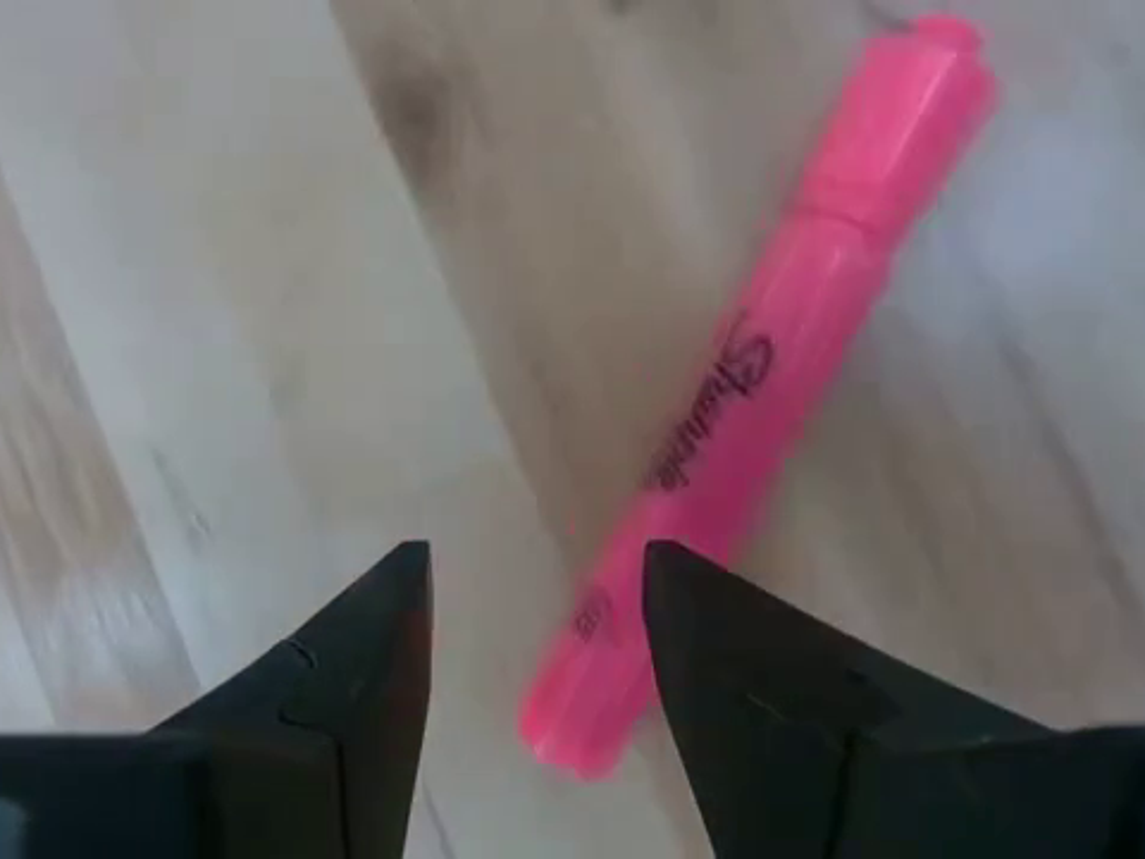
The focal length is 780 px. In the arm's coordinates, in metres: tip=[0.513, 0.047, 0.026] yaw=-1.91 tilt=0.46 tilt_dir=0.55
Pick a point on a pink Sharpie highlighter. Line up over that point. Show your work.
Pink Sharpie highlighter: pixel (914, 108)
Spot straight below the gripper: (585, 526)
Error right in the picture ≈ 0.047 m
Error up in the picture ≈ 0.063 m
Picture right, in the arm's axes = (cos(yaw), sin(yaw)) = (cos(-1.91), sin(-1.91)) = (-0.333, -0.943)
Picture up, in the arm's axes = (-sin(yaw), cos(yaw)) = (0.943, -0.333)
Move = error right * picture right + error up * picture up = 0.047 * (-0.333, -0.943) + 0.063 * (0.943, -0.333) = (0.044, -0.065) m
Goal = tip + move = (0.513, 0.047) + (0.044, -0.065) = (0.557, -0.018) m
Distance to move = sqrt(0.044^2 + (-0.065)^2) = 0.078 m
Lined up before the move (within 0.02 m)? 0.078 >= 0.02, so no
